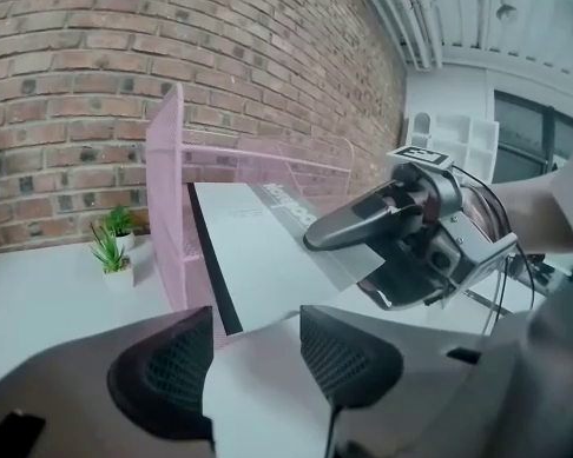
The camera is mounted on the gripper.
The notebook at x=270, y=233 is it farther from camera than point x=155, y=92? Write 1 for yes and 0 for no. 0
